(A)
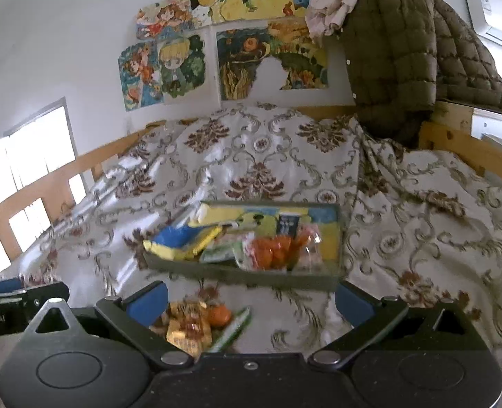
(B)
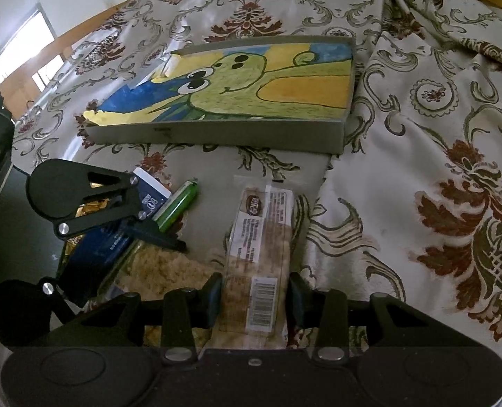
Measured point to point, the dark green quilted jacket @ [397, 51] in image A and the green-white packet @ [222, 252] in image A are 790mm apart.
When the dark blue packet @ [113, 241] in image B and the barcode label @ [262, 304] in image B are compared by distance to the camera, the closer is the barcode label.
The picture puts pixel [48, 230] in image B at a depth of 122mm.
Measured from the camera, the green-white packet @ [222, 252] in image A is 444mm away.
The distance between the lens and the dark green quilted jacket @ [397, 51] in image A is 619mm.
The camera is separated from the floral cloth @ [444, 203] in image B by 155mm.
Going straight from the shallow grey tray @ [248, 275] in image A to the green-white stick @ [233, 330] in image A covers 98mm.
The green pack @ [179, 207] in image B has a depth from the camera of 228mm.
